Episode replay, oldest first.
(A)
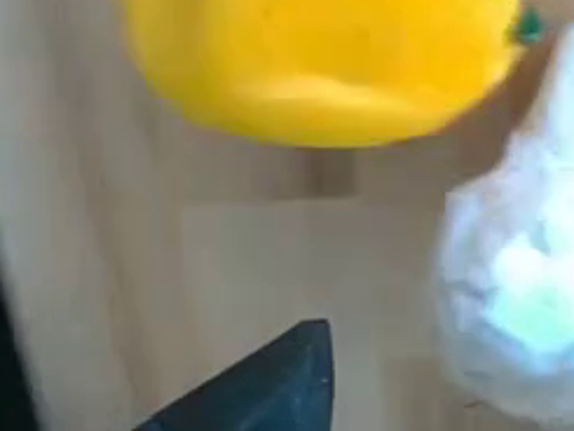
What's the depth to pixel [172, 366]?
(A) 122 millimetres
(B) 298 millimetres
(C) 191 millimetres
(C) 191 millimetres
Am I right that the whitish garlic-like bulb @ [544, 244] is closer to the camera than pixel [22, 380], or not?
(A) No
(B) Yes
(B) Yes
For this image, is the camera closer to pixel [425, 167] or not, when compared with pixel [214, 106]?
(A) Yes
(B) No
(B) No
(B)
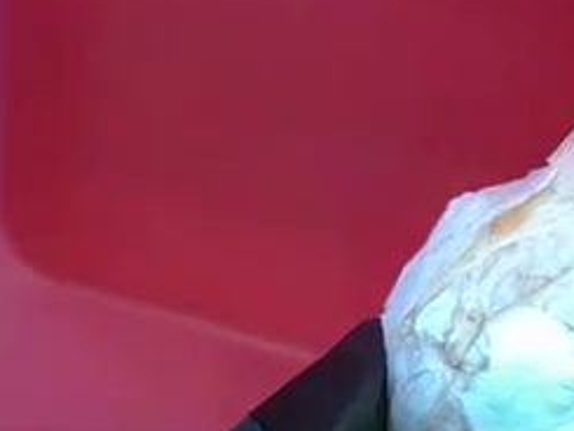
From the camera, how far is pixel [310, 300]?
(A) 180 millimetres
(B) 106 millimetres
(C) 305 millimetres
(A) 180 millimetres
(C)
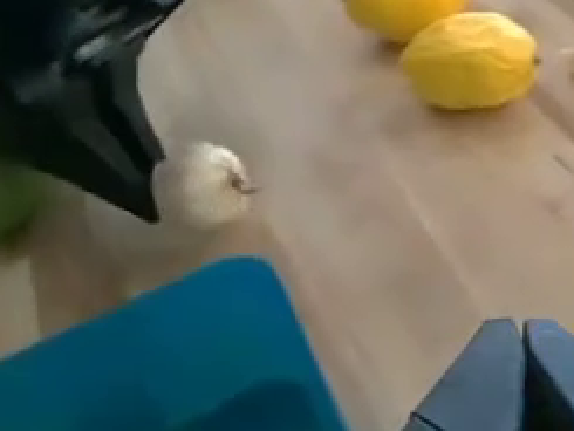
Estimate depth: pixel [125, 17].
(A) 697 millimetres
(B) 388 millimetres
(B) 388 millimetres
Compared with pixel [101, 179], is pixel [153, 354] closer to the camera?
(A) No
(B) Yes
(B) Yes
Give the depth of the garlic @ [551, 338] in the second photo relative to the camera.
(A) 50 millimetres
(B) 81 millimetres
(B) 81 millimetres
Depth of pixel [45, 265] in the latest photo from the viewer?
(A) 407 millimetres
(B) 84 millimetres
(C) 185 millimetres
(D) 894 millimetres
(A) 407 millimetres
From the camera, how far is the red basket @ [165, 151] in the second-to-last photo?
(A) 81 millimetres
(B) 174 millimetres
(B) 174 millimetres
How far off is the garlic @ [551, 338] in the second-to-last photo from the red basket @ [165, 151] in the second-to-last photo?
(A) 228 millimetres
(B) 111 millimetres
(B) 111 millimetres
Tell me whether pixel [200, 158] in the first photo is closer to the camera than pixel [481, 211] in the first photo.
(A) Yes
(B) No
(B) No
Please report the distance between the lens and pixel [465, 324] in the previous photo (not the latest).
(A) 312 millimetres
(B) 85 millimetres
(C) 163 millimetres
(B) 85 millimetres
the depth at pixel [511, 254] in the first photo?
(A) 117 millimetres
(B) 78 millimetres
(A) 117 millimetres
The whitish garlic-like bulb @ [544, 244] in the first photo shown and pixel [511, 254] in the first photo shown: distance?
6 millimetres.
